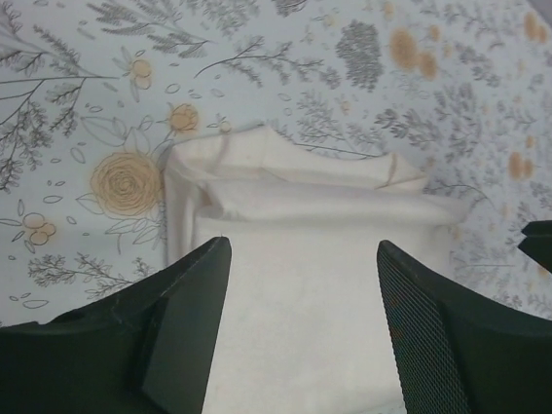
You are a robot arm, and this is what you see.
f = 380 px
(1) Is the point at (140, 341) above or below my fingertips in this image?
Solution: The point at (140, 341) appears below the fingertips in the image.
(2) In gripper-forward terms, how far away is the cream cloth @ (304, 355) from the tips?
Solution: 13 mm or so.
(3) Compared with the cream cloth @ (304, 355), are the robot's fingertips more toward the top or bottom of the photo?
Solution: The robot's fingertips are closer to the top edge than the cream cloth @ (304, 355).
